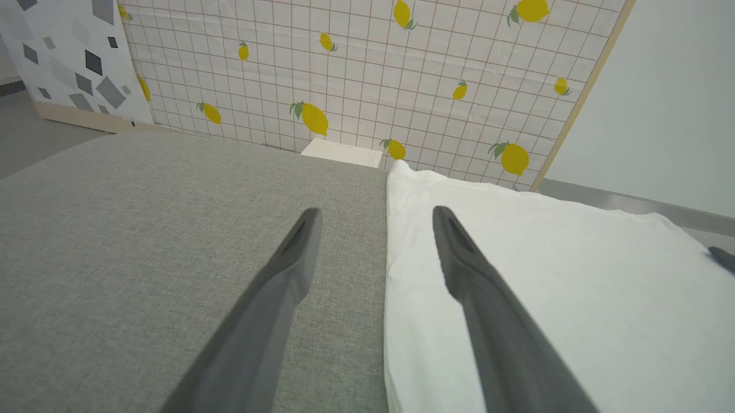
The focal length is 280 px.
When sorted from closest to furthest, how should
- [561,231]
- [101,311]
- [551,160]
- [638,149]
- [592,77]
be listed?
[101,311], [561,231], [592,77], [551,160], [638,149]

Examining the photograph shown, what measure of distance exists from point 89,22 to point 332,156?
0.776 m

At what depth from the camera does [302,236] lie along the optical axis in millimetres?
96

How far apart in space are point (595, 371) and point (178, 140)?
444 millimetres

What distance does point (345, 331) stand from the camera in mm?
169

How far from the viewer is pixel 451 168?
2.674ft

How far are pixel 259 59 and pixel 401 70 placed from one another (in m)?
0.372

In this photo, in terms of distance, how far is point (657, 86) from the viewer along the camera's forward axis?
0.742 metres

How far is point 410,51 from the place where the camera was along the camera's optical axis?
26.22 inches

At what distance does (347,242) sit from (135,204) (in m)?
0.187

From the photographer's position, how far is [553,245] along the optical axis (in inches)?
10.06

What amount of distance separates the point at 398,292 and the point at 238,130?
847 mm

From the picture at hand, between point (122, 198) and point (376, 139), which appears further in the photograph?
point (376, 139)

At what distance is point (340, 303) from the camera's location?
184 millimetres

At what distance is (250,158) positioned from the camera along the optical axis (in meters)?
0.325

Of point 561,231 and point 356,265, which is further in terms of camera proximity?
point 561,231

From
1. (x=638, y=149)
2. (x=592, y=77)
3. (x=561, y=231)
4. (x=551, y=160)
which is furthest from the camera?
(x=638, y=149)

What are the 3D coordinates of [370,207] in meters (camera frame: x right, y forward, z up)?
(0.004, 0.271, -0.010)

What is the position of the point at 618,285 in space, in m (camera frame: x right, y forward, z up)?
(0.205, 0.223, -0.072)

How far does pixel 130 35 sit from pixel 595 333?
1126 mm

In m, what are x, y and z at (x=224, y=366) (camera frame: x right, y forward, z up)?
(-0.028, 0.056, -0.034)

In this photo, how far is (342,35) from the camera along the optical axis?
672mm

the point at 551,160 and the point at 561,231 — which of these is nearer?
the point at 561,231
